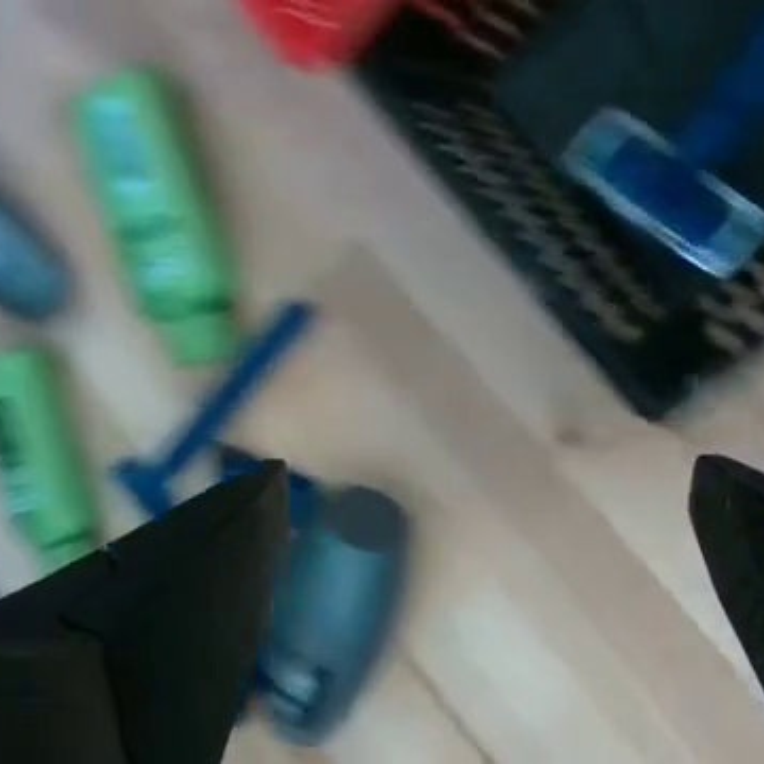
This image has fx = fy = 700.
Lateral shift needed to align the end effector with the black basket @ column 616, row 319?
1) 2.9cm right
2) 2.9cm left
1)
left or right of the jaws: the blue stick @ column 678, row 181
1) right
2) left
1)
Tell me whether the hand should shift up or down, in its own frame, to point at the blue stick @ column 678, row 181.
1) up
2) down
1)
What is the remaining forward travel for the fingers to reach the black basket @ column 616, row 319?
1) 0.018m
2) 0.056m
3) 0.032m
2)
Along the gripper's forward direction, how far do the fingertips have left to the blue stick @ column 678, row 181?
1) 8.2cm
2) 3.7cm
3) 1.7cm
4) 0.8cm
1)
